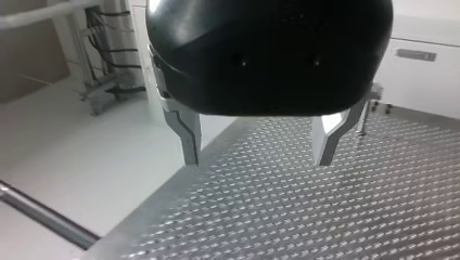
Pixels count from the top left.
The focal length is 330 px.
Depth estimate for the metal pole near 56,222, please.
53.0cm

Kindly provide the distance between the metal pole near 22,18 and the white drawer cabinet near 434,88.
185.3cm

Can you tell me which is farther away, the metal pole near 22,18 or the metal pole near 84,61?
the metal pole near 84,61

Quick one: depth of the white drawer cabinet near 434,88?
108.8cm

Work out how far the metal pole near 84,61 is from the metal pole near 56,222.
172.5cm

